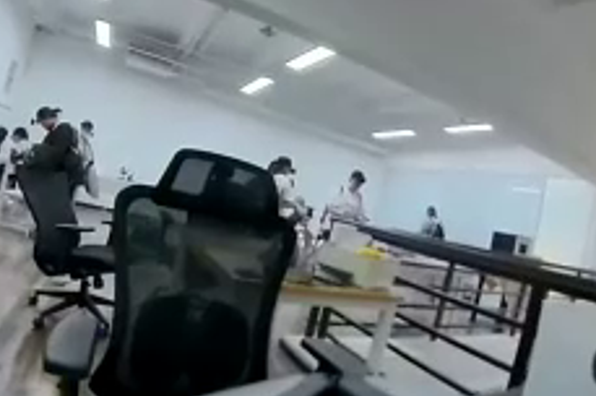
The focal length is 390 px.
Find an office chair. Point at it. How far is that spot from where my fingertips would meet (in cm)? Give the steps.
Where the fingertips would meet: at (349, 359), depth ≈ 11.0 cm
Office chair: at (186, 298), depth ≈ 101.0 cm
Forward = object depth - fingertip depth = 101.0 - 11.0 = 90.0 cm
Right of the fingertips ≈ -38.1 cm
Down from the fingertips ≈ 27.1 cm
Total distance = √(forward² + right² + down²) = √(90.0² + (-38.1)² + 27.1²) = 101.4 cm
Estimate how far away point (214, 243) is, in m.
1.077
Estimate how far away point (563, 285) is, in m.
1.253
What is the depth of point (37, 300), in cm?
220.0
